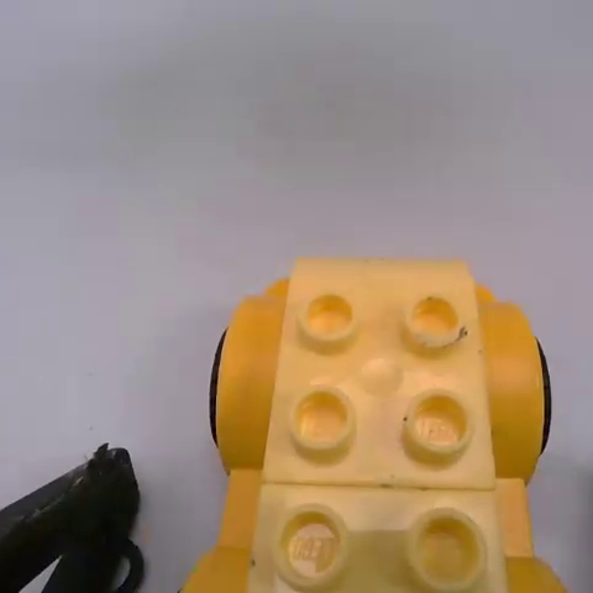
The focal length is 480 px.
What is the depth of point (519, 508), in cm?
7.6
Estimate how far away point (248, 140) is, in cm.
16.2
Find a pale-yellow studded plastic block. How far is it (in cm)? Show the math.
Position in the image: (381, 404)
Opposite edges: (278, 369), (483, 375)
Apparent span = sqrt((483 - 278)^2 + (375 - 369)^2) = 205 px
Physical span: about 3.1 cm
Distance from the camera = focal length * physical span / apparent span = 480 * 3.1 / 205 = 7.3 cm
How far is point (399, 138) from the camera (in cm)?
16.3
